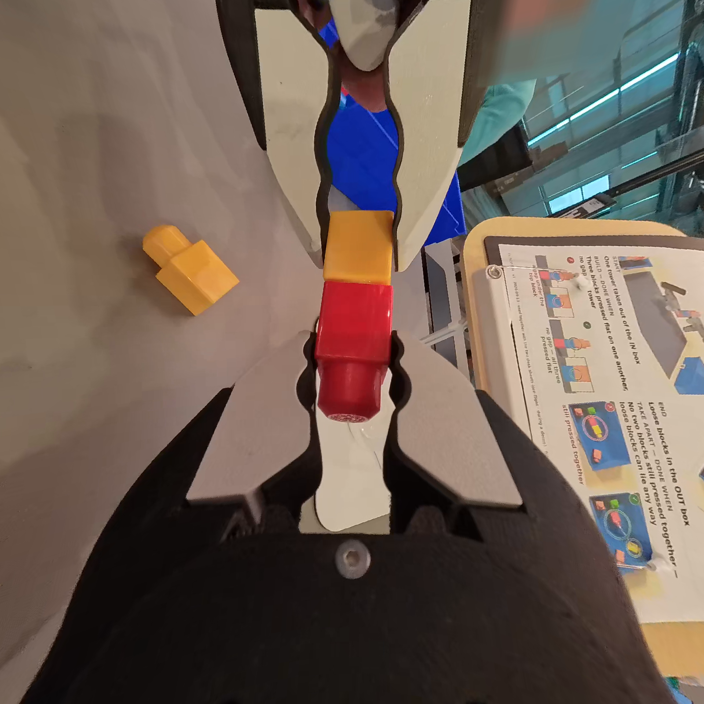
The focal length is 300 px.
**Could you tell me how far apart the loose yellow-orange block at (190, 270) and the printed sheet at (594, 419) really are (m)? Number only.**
0.313

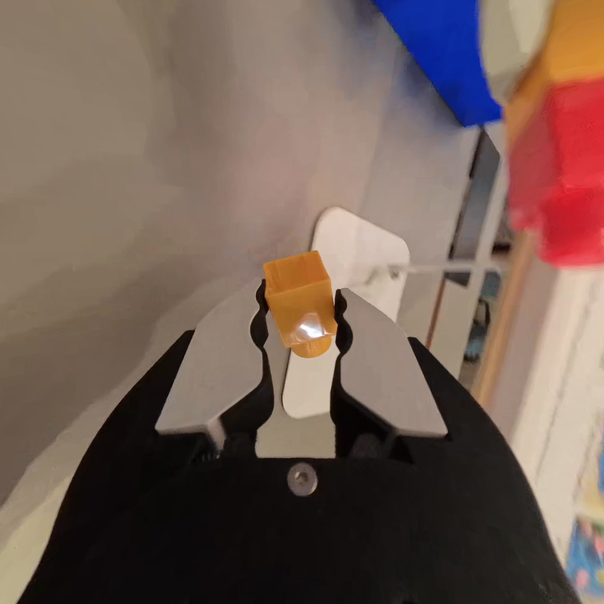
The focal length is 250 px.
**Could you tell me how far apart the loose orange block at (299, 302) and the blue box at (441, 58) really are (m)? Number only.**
0.345

